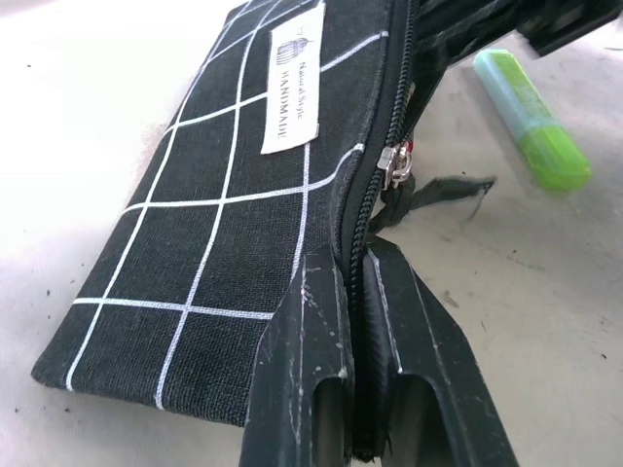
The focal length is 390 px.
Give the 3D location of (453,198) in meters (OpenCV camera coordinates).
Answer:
(0.068, -0.018, 0.183)

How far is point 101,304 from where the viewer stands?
0.133m

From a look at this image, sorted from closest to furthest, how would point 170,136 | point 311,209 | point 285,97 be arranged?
point 311,209, point 285,97, point 170,136

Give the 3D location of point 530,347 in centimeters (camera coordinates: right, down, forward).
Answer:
(8.3, 4.3, 14.5)

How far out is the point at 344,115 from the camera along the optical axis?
11.4cm

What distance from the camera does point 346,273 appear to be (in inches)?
3.19

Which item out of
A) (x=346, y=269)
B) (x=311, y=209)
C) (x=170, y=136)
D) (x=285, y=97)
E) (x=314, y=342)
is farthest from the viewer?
(x=170, y=136)

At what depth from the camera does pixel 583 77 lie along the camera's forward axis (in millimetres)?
250

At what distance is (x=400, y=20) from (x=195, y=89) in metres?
0.115

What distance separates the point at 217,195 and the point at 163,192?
0.030 metres

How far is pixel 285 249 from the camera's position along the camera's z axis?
11.4 centimetres

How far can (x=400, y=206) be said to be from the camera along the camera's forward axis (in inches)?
4.20

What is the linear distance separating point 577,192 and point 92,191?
0.232 metres

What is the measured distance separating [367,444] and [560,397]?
0.346 ft

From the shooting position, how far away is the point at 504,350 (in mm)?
143

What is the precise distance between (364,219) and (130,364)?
8.5cm

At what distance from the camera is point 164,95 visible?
201 mm

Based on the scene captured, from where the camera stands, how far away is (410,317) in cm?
6.5

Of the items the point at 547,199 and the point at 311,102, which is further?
the point at 547,199

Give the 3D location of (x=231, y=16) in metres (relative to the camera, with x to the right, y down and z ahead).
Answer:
(-0.048, -0.130, 0.225)

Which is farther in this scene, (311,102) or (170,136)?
(170,136)

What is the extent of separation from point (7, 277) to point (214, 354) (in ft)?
0.291

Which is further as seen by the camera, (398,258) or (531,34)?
(531,34)
